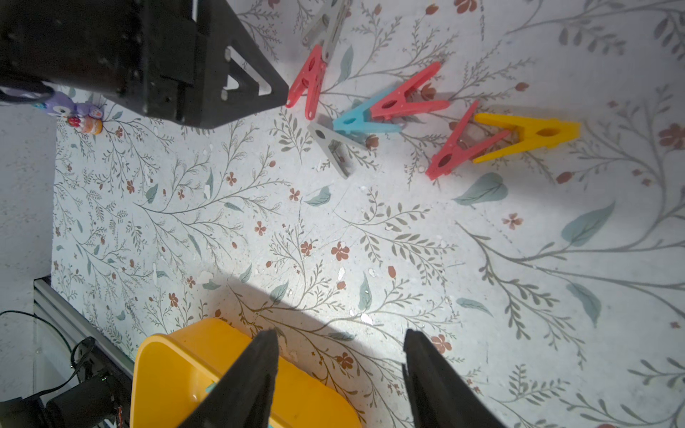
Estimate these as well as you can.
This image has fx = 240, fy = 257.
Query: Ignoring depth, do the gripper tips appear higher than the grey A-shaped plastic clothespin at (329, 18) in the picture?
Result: No.
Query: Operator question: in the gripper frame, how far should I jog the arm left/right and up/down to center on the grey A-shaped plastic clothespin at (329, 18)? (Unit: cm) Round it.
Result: Left: 1 cm, up: 13 cm.
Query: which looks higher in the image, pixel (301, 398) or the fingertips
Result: The fingertips.
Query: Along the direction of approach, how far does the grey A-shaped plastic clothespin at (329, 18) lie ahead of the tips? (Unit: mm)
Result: 193 mm.
